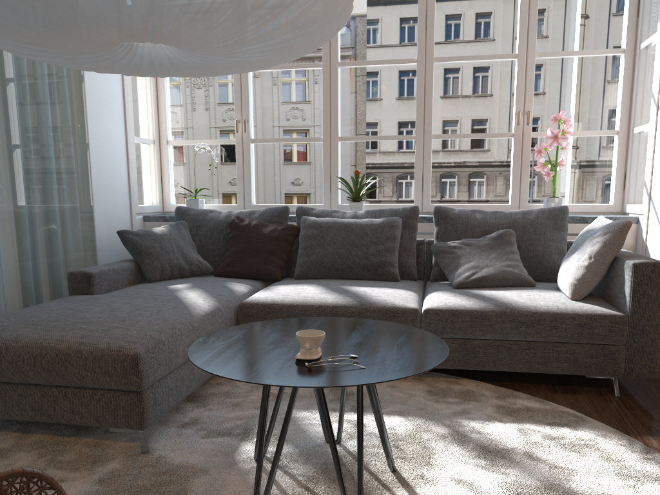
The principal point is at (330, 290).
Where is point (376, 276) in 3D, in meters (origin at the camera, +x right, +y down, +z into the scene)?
(0.28, -0.08, 3.46)

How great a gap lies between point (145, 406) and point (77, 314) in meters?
0.67

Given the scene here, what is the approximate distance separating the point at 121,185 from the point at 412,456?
293 cm

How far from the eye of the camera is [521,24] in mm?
3897

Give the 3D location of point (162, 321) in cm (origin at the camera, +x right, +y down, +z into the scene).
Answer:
(-71, 13, 242)

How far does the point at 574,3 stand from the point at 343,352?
57.8 metres

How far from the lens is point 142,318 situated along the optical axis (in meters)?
2.45

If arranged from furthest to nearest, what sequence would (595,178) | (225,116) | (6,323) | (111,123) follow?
(225,116)
(595,178)
(111,123)
(6,323)

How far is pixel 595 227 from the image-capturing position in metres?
3.00

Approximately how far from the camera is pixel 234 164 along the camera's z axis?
62.3 meters

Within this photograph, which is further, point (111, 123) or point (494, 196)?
point (494, 196)

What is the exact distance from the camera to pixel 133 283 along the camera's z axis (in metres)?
3.49

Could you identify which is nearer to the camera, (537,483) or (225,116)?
(537,483)

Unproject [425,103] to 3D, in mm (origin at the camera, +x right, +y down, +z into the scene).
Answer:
(684, -1345, 4102)

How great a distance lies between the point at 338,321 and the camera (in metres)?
2.21

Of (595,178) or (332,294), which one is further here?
(595,178)

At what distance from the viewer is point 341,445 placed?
2180 mm

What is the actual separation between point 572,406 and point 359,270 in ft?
4.70

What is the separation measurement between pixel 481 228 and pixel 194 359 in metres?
2.33

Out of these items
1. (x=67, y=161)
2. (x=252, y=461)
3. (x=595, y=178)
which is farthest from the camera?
(x=595, y=178)

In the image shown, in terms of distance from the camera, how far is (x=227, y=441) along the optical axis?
223 centimetres

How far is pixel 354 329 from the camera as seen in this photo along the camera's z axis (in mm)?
2095

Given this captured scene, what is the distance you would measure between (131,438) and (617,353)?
220 centimetres
